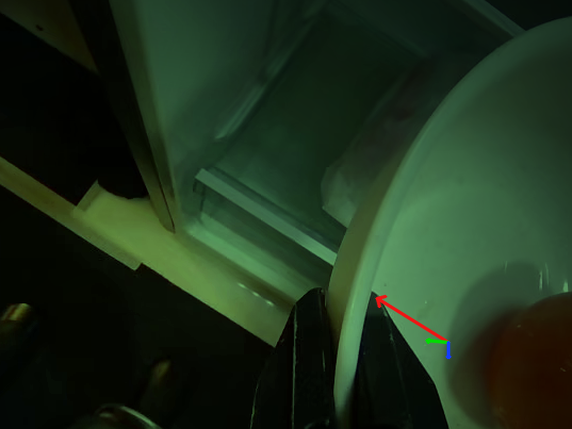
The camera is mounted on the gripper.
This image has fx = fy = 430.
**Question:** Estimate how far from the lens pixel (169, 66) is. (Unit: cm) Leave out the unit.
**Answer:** 17.5

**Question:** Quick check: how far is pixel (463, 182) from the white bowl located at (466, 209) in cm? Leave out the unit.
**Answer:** 0.9

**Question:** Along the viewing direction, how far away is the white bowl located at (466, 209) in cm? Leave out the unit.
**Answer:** 13.6

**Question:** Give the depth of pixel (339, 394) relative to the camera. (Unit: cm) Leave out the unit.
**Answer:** 7.2

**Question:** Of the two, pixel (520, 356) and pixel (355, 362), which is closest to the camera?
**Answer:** pixel (355, 362)

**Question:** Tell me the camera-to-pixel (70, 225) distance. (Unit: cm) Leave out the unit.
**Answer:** 61.5

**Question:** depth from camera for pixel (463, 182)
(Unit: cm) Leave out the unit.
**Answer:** 13.3

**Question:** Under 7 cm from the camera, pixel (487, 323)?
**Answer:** no

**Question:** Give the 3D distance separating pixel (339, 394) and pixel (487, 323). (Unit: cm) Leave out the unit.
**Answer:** 9.4

